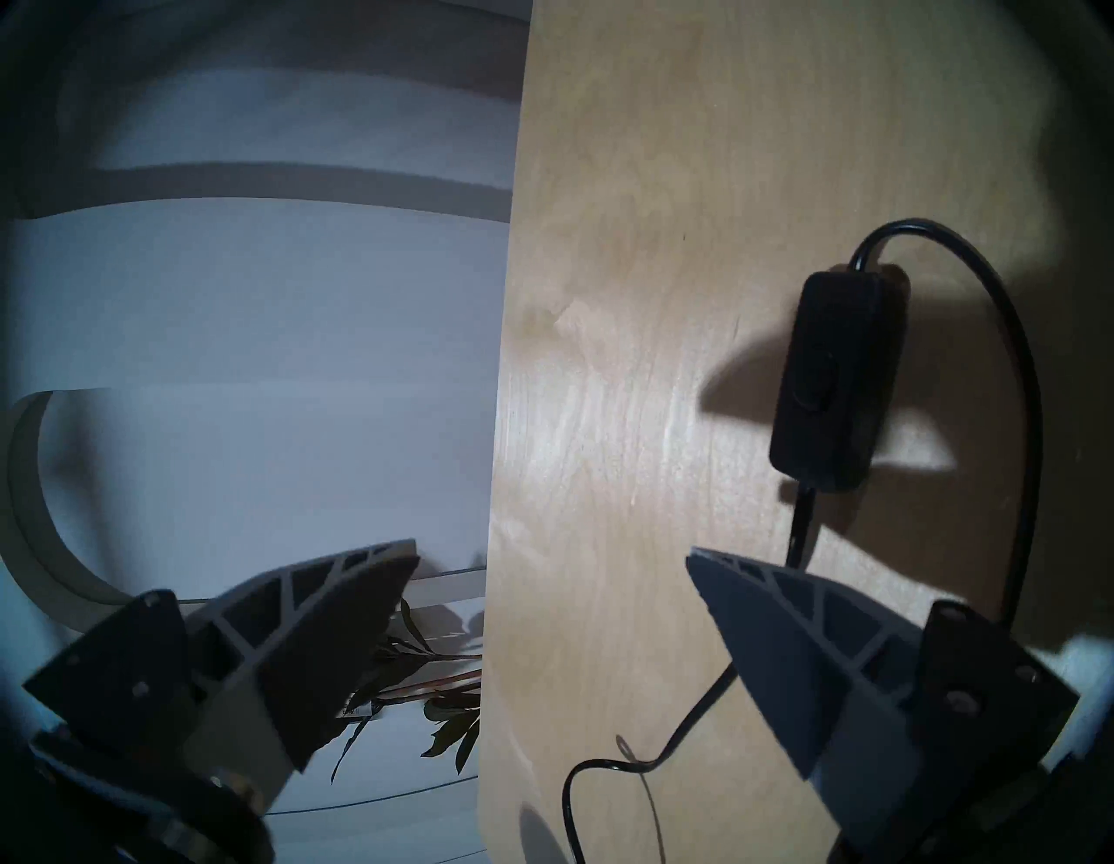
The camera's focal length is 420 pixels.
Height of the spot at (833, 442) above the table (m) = 0.02
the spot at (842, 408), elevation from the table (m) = 0.02
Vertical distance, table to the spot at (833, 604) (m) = 0.05
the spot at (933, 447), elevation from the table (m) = 0.00
